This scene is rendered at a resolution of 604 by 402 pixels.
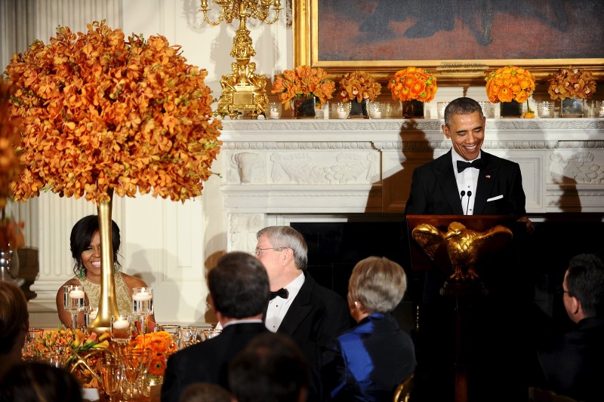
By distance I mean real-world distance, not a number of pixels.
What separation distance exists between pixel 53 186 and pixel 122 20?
5466mm

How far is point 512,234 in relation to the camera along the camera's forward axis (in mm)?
6555

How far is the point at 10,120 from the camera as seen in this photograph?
5840 mm

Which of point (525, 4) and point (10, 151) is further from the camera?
point (525, 4)

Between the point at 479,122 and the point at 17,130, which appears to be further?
the point at 479,122

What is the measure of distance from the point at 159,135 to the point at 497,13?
18.2ft

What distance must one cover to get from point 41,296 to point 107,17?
79.1 inches

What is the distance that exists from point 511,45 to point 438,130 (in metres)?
1.00

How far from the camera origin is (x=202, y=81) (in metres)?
6.01

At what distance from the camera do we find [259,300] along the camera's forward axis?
464 centimetres

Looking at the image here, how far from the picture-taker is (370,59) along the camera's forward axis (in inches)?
426

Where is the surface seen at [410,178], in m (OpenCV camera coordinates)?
(0.70, -0.15, 10.38)

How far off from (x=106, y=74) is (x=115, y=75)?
0.24 ft

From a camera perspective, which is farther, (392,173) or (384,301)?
(392,173)

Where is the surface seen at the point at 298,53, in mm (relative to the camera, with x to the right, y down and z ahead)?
(-23, -999, 10867)

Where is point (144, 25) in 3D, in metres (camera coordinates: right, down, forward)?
(-1.09, -1.22, 11.18)

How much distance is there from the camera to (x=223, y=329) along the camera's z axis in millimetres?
4664

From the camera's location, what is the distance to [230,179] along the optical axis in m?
10.4

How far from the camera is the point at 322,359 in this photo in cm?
554

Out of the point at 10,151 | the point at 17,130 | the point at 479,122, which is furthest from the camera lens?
the point at 479,122

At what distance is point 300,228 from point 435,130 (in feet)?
4.45

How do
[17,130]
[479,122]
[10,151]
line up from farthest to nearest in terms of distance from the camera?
[479,122] → [17,130] → [10,151]

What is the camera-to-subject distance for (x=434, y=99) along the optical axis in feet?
36.1
